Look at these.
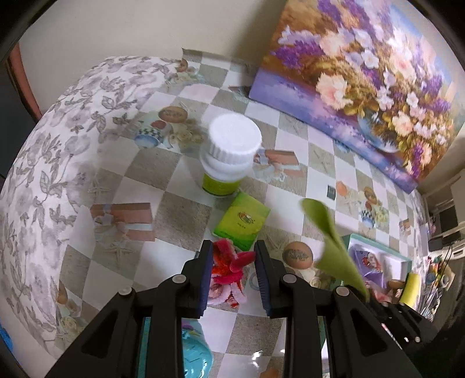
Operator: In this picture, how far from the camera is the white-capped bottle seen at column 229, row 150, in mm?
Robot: 143 mm
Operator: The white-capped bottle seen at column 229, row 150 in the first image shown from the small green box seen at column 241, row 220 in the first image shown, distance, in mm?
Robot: 92 mm
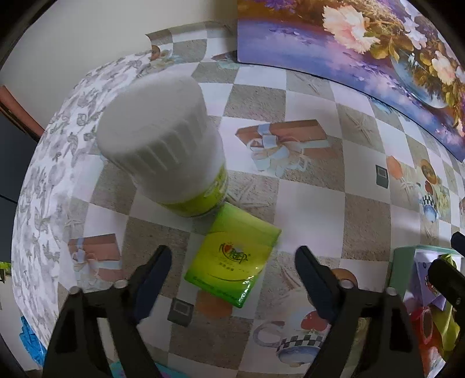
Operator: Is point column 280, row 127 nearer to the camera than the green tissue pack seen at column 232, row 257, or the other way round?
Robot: the green tissue pack seen at column 232, row 257
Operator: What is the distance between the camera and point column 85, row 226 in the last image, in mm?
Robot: 154 mm
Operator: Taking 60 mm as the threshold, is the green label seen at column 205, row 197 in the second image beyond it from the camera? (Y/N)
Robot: Y
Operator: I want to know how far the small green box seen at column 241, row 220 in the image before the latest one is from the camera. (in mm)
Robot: 207 mm
